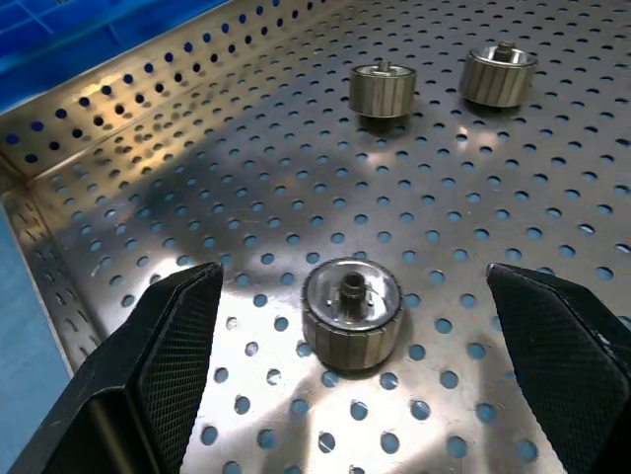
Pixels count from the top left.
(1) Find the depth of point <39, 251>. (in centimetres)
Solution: 16.1
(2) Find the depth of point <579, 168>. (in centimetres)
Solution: 17.6
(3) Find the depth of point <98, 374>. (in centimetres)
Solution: 5.8
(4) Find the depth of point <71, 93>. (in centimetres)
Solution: 22.2
